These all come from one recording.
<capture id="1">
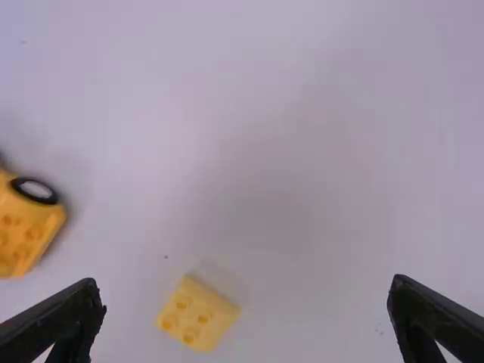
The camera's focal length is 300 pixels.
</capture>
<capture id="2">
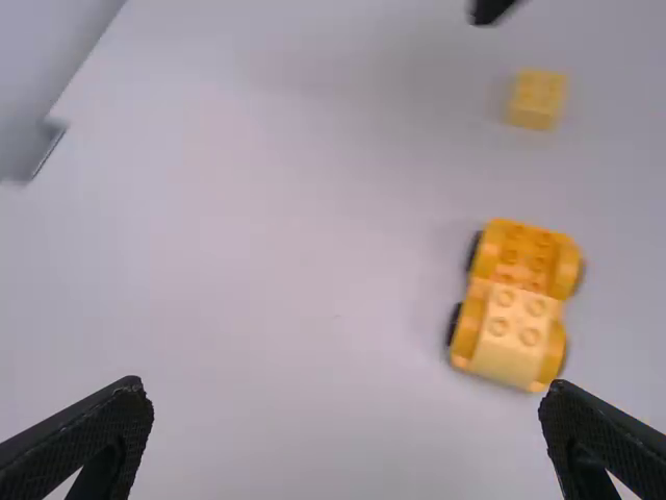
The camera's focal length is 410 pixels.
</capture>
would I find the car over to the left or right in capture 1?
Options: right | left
left

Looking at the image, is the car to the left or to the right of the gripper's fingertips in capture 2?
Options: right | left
right

